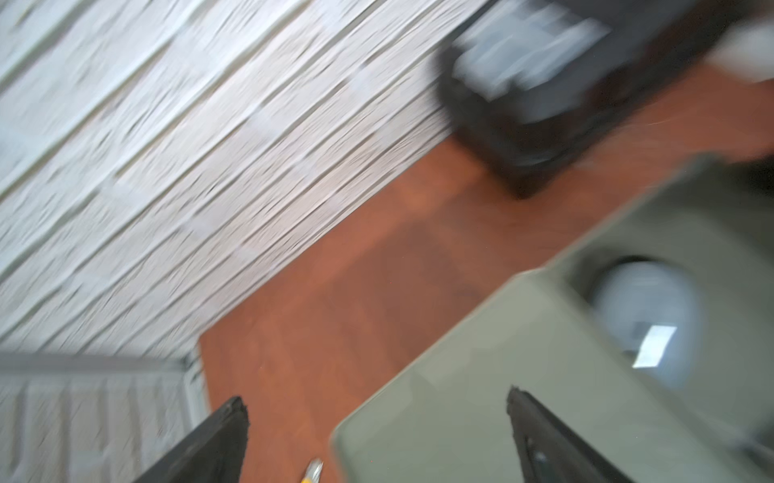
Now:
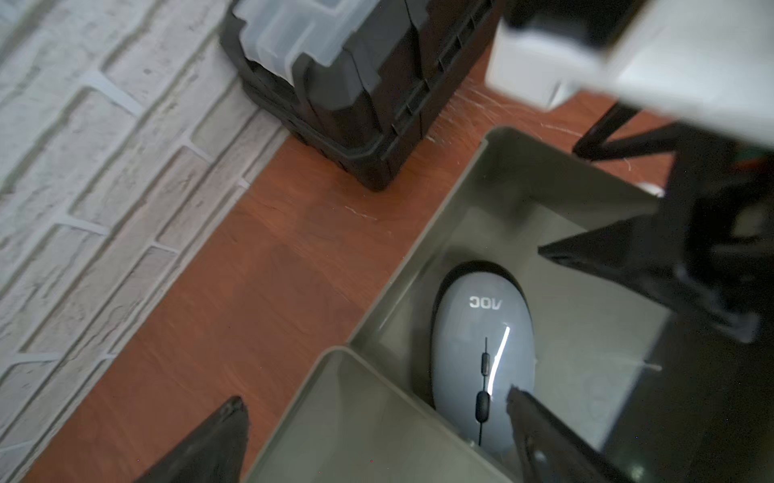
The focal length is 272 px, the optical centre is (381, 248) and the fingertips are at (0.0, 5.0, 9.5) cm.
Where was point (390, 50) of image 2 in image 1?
[596, 81]
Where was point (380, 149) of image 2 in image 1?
[544, 162]
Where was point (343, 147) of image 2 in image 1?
[513, 154]
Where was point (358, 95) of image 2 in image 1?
[553, 114]
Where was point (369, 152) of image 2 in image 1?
[534, 163]
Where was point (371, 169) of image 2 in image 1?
[527, 178]
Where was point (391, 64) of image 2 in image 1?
[592, 92]
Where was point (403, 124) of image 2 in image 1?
[576, 144]
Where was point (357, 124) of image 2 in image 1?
[536, 138]
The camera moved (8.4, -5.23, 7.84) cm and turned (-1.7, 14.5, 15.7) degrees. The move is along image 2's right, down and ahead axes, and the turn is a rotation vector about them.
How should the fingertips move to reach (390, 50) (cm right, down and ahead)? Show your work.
In image 1: (596, 81)
Lens distortion: small
With the camera's turn undone = (596, 81) rotated by (1.7, -14.5, -15.7) degrees = (459, 54)
Shift in x = 459 - 390 = 69 px
Pixels from centre = 459 - 381 = 78 px
Depth = (focal length * move right - pixels from centre * move ahead) / shift = (272 * 8.4 - 78 * 7.84) / 69 = (2284.8 - 611.52) / 69 = 1673.28 / 69 = 24.3 cm
Right of the camera ~ 0.9 cm
Down from the camera ~ -16.7 cm
Offset = (right, down, depth) - fingertips = (0.9, -16.7, 24.3) - (0.0, 5.0, 9.5) = (0.9, -21.7, 14.8) cm
Is that point where the fingertips would close? no
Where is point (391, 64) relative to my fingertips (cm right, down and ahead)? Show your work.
In image 1: (592, 92)
Lens distortion: small
With the camera's turn undone = (592, 92) rotated by (1.7, -14.5, -15.7) degrees = (459, 64)
Shift in x = 459 - 391 = 68 px
Pixels from centre = 459 - 381 = 78 px
Depth = (focal length * move right - pixels from centre * move ahead) / shift = (272 * 8.4 - 78 * 7.84) / 68 = (2284.8 - 611.52) / 68 = 1673.28 / 68 = 24.6 cm
Right of the camera ~ 1.0 cm
Down from the camera ~ -15.7 cm
Offset = (right, down, depth) - fingertips = (1.0, -15.7, 24.6) - (0.0, 5.0, 9.5) = (1.0, -20.7, 15.1) cm
Is that point where the fingertips would close? no
